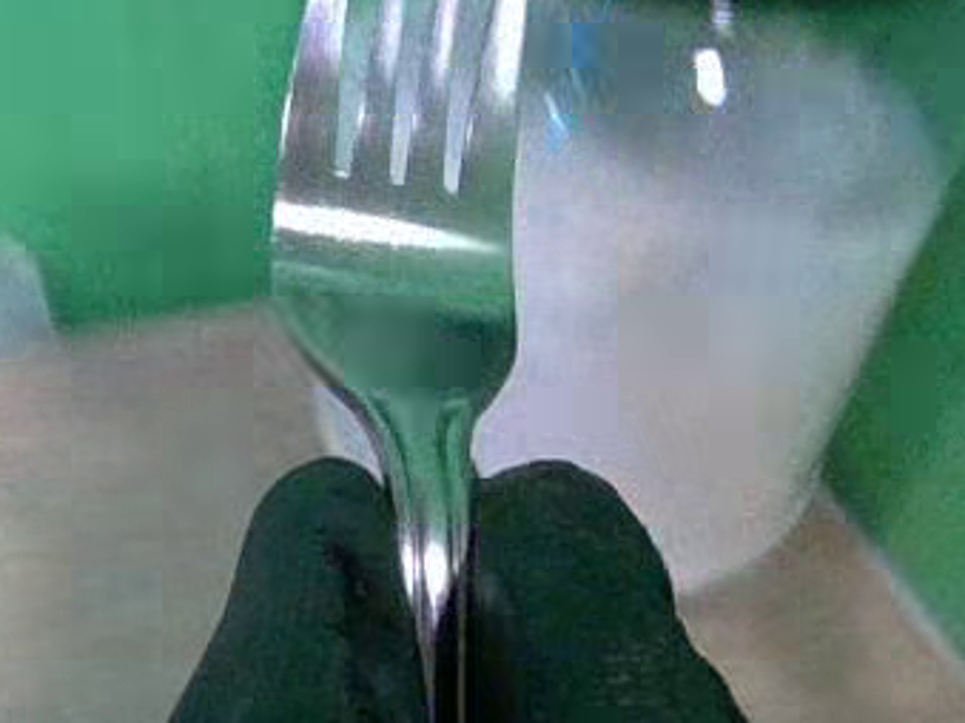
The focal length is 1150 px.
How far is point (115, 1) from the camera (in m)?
0.242
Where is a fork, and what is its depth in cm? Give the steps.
Position in the image: (391, 274)
Edge pixels: (271, 283), (513, 297)
Apparent span = √((513 − 271)² + (297 − 283)²) = 242 px
Real span ≈ 2.3 cm
Depth = focal length × real span / apparent span = 1150 × 2.3 / 242 = 10.9 cm
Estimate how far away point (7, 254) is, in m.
0.279
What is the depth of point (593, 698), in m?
0.064
